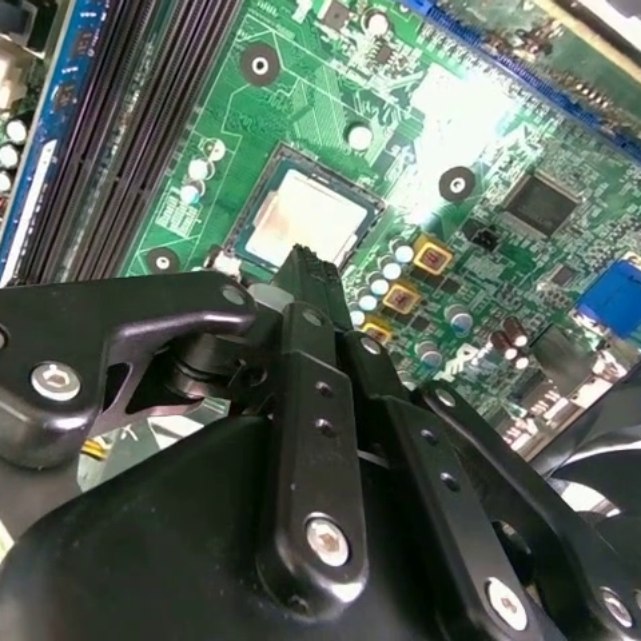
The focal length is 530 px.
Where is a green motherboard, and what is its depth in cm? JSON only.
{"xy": [350, 100], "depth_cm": 16.5}
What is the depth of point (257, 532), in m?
0.07
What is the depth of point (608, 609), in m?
0.08
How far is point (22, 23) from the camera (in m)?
0.14
